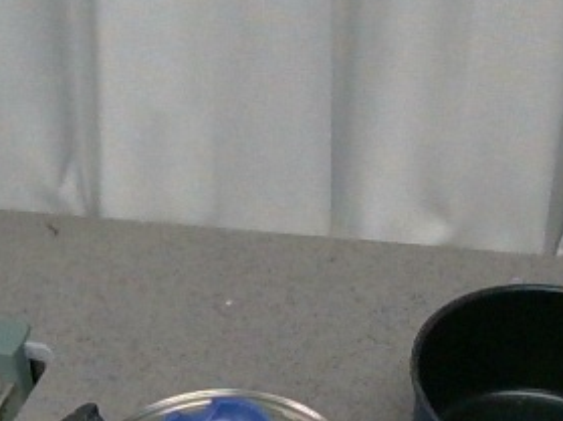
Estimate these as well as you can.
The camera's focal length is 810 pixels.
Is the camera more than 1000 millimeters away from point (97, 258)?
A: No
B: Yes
A
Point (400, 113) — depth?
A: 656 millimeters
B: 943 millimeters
A
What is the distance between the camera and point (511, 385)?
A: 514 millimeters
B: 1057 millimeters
A
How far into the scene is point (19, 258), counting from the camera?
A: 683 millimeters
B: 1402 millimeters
A
